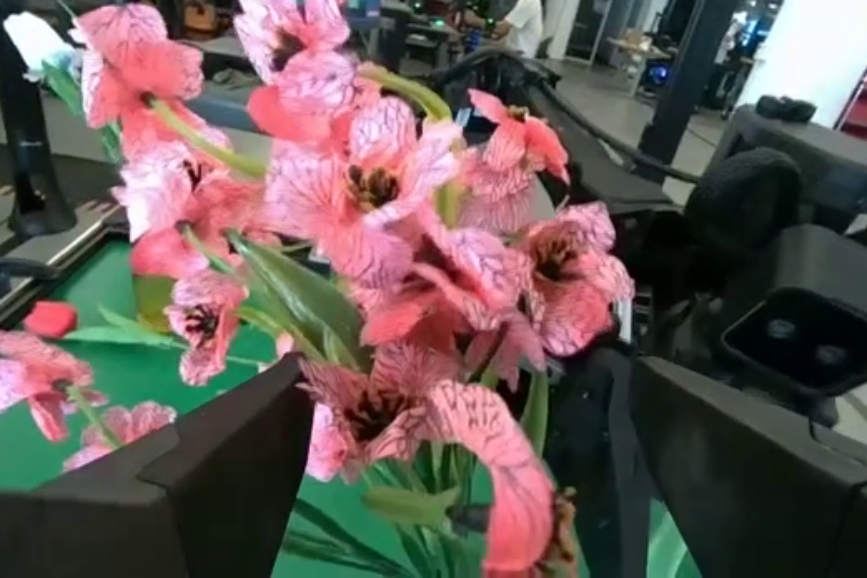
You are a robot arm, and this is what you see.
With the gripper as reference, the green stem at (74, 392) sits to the left.
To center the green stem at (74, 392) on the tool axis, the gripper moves 0.109 m to the left and 0.024 m down.
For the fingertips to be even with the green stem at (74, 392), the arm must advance 0.033 m.
